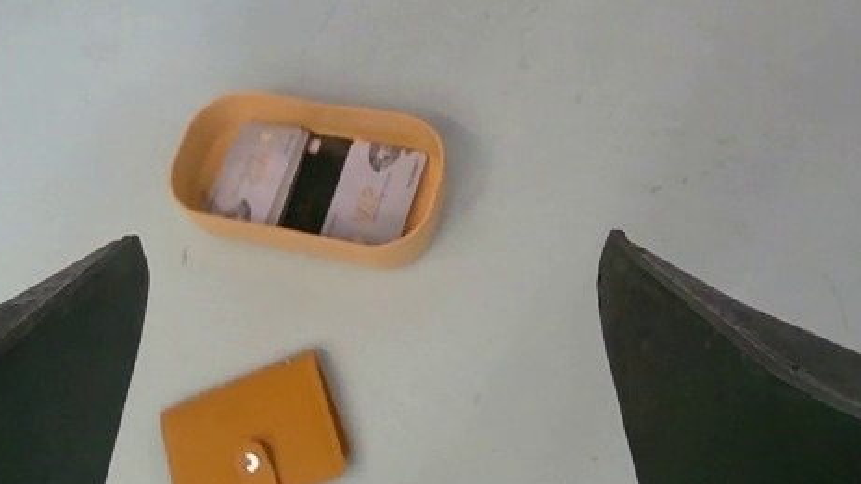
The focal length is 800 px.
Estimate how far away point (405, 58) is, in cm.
62.4
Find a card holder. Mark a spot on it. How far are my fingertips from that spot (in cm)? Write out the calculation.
Where the fingertips would meet: at (371, 254), depth ~ 14.9 cm
Card holder: at (255, 440), depth ~ 47.9 cm
Ahead = object depth - fingertip depth = 47.9 - 14.9 = 33.0 cm
Right of the fingertips ~ -7.3 cm
Down from the fingertips ~ 14.9 cm
Distance = sqrt(ahead**2 + right**2 + down**2) = sqrt(33.0**2 + (-7.3)**2 + 14.9**2) = 36.9 cm
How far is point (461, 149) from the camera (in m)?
0.575
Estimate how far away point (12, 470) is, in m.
0.094
